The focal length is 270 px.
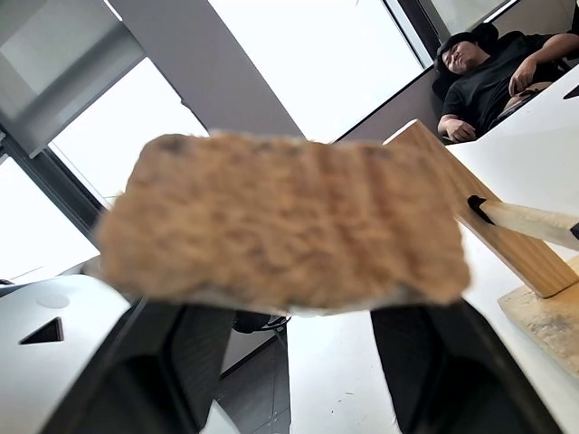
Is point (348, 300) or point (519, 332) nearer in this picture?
point (348, 300)

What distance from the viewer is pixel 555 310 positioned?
245 mm

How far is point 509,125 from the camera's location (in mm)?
726

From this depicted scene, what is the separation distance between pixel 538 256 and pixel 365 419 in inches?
9.45

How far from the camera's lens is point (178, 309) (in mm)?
62

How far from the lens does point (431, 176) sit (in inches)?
2.69

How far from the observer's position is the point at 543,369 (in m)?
0.231

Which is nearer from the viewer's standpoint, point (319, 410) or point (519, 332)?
point (519, 332)

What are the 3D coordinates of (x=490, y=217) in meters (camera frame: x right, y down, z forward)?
(0.165, -0.010, 0.232)

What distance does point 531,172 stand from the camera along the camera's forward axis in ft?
1.587

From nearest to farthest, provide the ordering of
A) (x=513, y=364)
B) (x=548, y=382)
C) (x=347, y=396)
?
(x=513, y=364) < (x=548, y=382) < (x=347, y=396)

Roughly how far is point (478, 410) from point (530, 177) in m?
0.573

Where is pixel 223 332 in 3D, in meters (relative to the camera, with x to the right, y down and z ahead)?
(-0.021, 0.031, 0.083)

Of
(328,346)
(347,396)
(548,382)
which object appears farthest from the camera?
(328,346)

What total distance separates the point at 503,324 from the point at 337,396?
0.208 metres

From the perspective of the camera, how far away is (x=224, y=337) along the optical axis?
8.5cm

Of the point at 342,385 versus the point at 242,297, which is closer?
the point at 242,297

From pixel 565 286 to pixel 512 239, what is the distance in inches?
2.89

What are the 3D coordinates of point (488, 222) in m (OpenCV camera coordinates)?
(0.173, -0.006, 0.246)

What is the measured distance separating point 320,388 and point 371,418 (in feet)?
0.313

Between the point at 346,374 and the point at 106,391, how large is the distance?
37.7 cm

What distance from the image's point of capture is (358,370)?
1.193ft

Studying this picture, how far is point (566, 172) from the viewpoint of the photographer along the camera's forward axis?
42.2 cm
